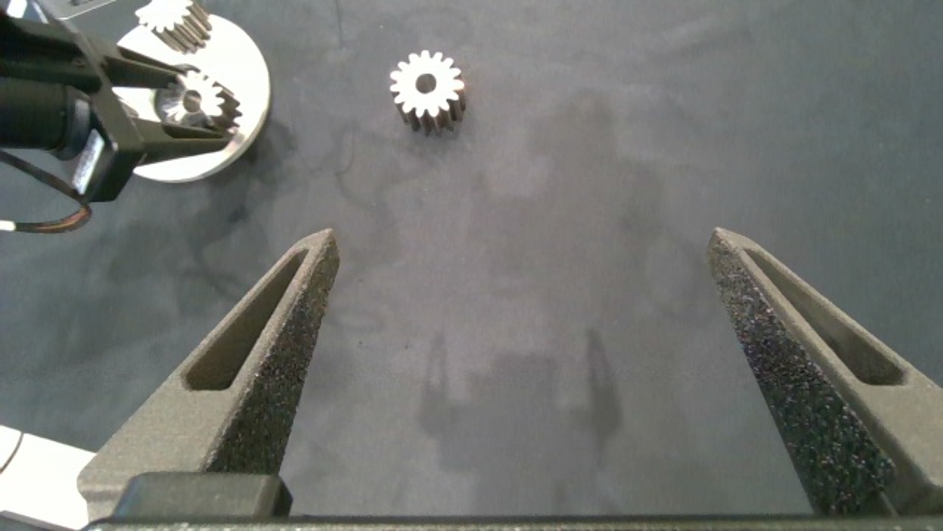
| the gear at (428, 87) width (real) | 0.048 metres |
